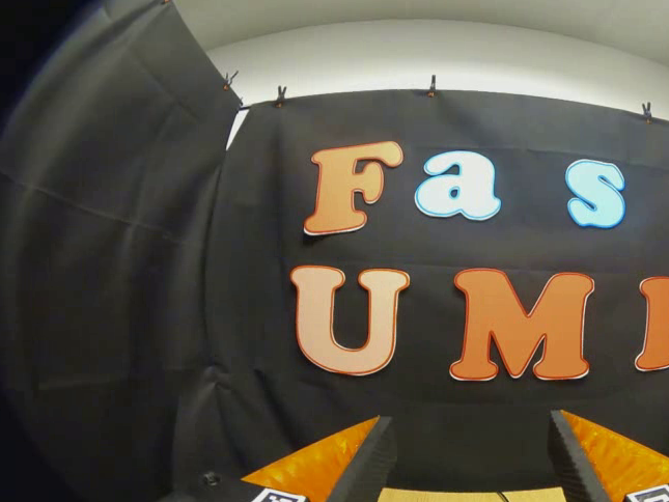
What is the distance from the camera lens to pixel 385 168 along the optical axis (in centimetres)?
94.3

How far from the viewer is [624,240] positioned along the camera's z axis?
0.629m

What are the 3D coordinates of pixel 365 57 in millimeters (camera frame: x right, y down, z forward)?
(72, -1589, 2059)

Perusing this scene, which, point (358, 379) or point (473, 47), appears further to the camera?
point (473, 47)

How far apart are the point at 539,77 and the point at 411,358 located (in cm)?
216.5

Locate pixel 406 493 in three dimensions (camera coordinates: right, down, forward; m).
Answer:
(0.109, 0.710, 0.639)

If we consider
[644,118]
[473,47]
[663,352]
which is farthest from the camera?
[473,47]

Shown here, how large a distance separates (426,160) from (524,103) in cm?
45.0

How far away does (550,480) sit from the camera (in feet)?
1.803

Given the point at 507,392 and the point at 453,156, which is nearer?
the point at 507,392

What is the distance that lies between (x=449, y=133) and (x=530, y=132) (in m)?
0.260

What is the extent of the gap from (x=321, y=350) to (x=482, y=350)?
1.321ft

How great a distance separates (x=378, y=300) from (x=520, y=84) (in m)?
1.905

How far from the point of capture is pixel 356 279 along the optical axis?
2.749 feet

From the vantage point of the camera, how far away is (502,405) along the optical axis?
0.647m

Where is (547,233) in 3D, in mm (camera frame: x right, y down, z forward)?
(533, -57, 715)

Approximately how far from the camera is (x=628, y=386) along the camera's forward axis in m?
0.525

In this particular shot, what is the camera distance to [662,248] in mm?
577

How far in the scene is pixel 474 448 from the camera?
2.127ft

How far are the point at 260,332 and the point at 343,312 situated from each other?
0.856 feet

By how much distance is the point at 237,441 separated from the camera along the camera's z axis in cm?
80.1

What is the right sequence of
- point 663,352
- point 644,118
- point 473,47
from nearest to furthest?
point 663,352 → point 644,118 → point 473,47
